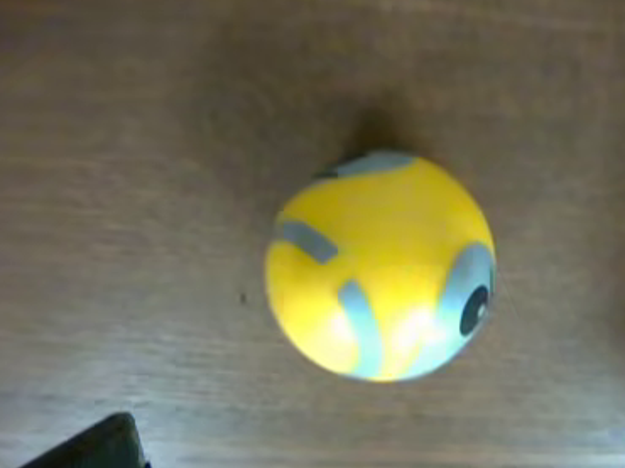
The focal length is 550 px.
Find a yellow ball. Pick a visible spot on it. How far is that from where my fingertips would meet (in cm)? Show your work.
Where the fingertips would meet: pixel (389, 440), depth ≈ 9.5 cm
Yellow ball: pixel (382, 262), depth ≈ 11.8 cm
Forward = object depth - fingertip depth = 11.8 - 9.5 = 2.3 cm
Right of the fingertips ≈ -0.2 cm
Down from the fingertips ≈ -3.0 cm
Distance = √(forward² + right² + down²) = √(2.3² + (-0.2)² + (-3.0)²) = 3.8 cm
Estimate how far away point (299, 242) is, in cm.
12.5
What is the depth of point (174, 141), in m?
0.176
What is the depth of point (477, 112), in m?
0.168
